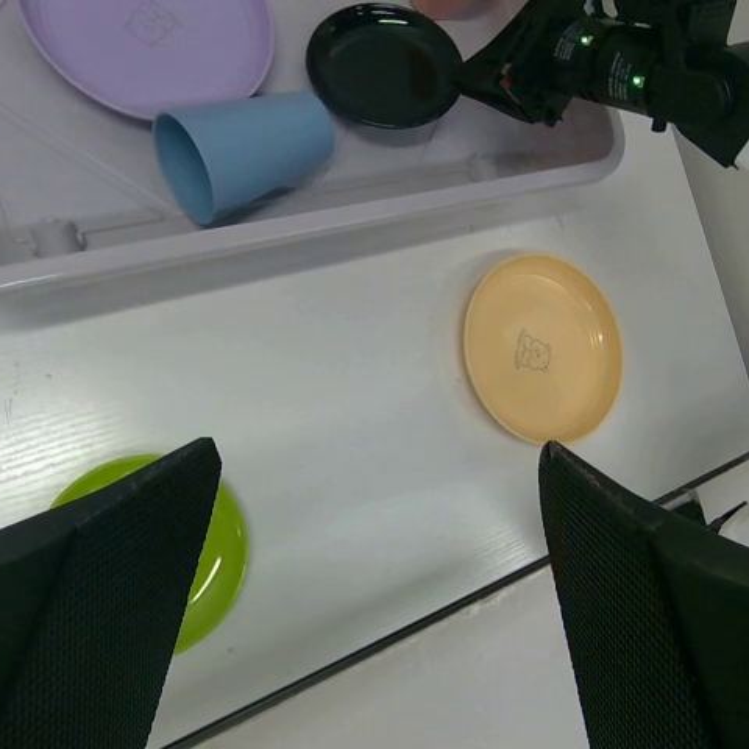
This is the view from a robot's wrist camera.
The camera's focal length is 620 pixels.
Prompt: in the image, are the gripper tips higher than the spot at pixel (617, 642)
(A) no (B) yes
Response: B

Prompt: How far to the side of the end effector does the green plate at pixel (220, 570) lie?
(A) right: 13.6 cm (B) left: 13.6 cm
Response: B

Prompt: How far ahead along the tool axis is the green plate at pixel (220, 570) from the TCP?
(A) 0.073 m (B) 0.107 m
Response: B

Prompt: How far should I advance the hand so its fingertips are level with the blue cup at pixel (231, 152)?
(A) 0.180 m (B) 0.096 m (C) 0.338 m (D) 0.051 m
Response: C

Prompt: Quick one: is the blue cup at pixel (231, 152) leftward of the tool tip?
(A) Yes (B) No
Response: A

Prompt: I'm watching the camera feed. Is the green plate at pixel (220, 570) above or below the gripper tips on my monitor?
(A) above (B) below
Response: B

